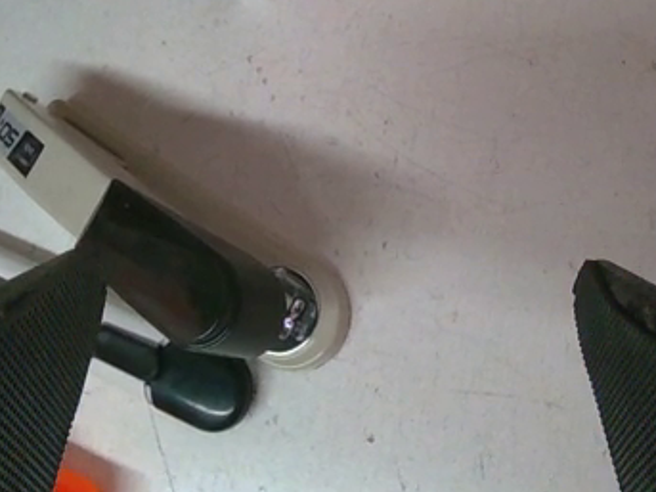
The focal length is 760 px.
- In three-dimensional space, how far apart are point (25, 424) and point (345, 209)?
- ~14.9 cm
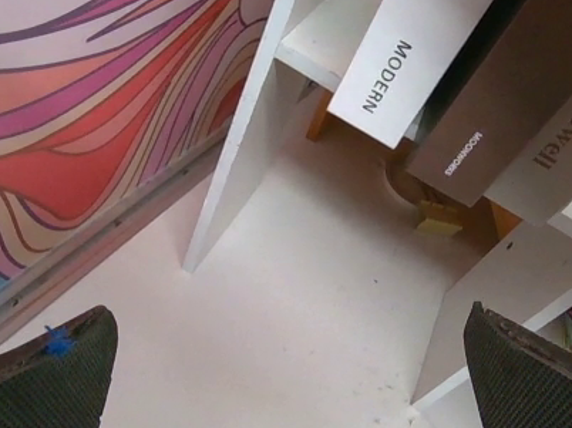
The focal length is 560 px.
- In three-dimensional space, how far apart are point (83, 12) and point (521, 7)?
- ~27.6 cm
